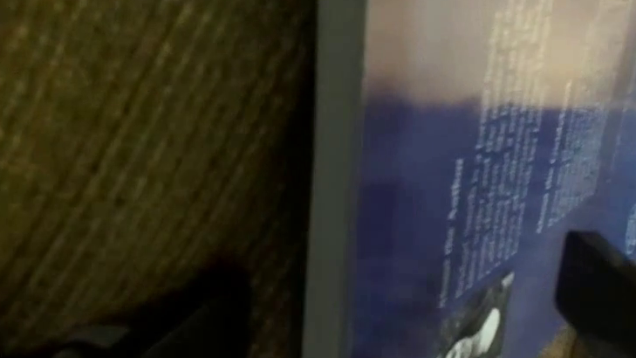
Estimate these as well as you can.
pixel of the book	(416, 192)
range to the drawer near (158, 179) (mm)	not in the image
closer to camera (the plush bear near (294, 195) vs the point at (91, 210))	not in frame
